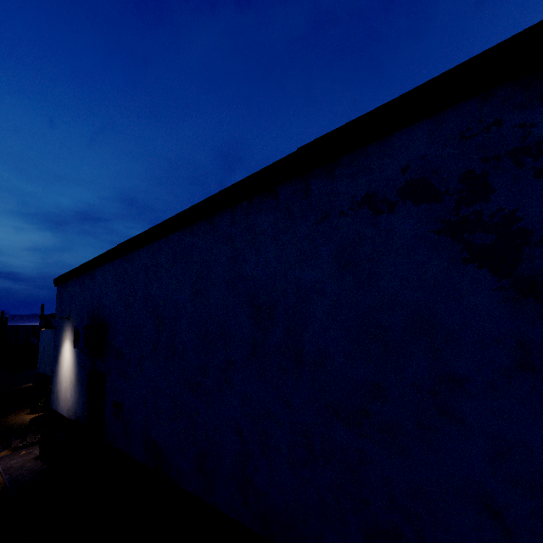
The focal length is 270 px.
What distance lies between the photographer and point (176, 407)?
4332 mm

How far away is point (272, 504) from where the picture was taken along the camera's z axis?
3012mm

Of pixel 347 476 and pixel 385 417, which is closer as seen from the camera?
pixel 385 417

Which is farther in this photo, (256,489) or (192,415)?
(192,415)

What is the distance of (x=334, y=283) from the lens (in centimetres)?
275

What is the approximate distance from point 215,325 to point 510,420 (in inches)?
126

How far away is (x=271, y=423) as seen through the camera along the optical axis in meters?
3.12

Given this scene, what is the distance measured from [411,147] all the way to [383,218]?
645mm

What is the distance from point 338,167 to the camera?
2822mm

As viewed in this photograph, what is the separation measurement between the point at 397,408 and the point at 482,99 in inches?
100.0

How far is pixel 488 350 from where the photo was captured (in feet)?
6.36

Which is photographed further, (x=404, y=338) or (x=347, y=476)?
(x=347, y=476)

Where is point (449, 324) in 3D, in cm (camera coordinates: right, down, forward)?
(137, 41, 210)

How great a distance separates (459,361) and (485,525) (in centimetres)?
109

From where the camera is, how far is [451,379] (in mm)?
2061

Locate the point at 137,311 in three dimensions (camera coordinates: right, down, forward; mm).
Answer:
(-2720, 815, 5492)

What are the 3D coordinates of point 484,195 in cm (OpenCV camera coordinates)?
(159, -57, 203)

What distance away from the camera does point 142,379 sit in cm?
513

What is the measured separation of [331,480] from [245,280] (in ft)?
7.58

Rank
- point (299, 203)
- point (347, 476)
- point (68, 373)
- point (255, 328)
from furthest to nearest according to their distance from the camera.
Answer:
point (68, 373)
point (255, 328)
point (299, 203)
point (347, 476)

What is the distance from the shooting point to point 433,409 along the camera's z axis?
2119mm

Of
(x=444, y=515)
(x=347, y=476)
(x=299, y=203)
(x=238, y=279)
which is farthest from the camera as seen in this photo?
(x=238, y=279)

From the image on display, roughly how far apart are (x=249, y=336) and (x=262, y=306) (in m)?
0.44
